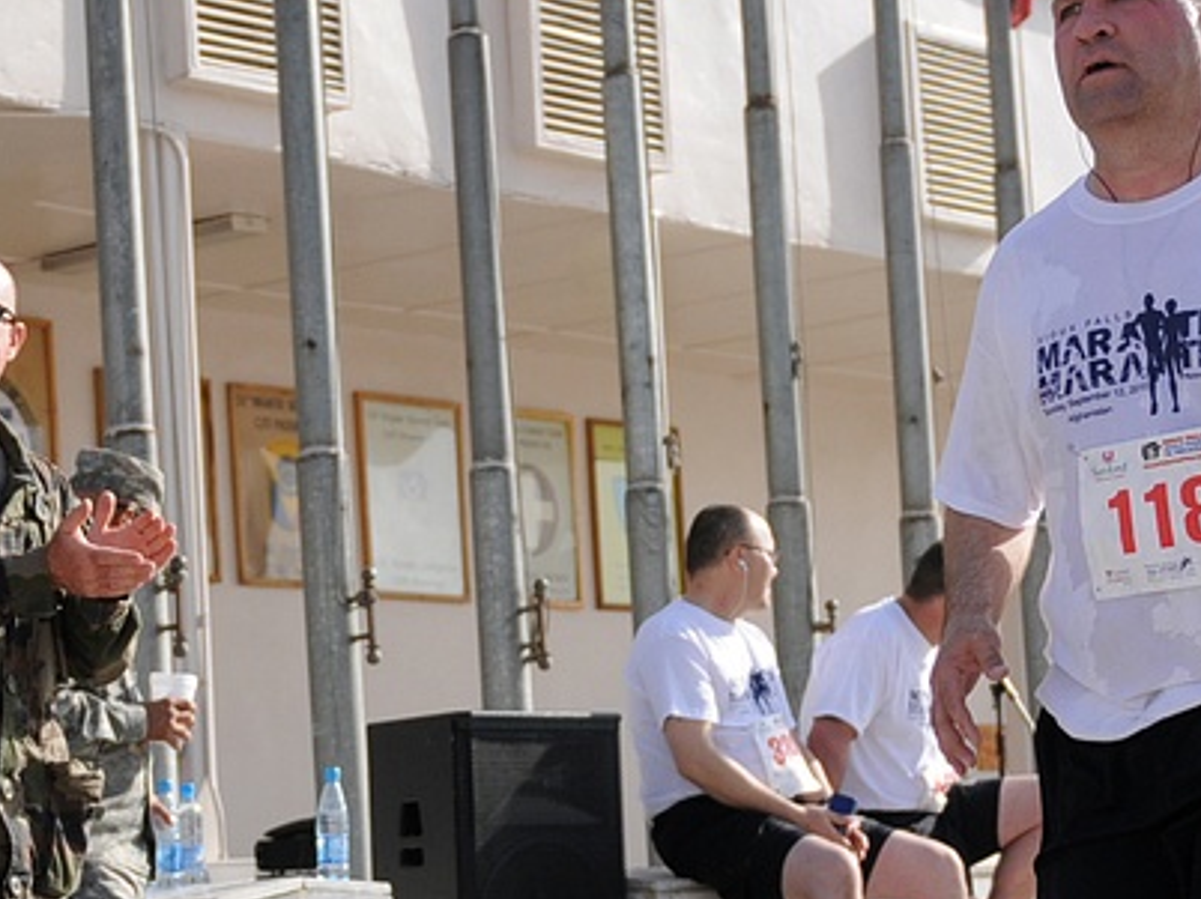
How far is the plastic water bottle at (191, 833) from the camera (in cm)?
767.8
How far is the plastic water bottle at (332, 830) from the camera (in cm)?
761.7
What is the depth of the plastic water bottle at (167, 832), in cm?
752.7
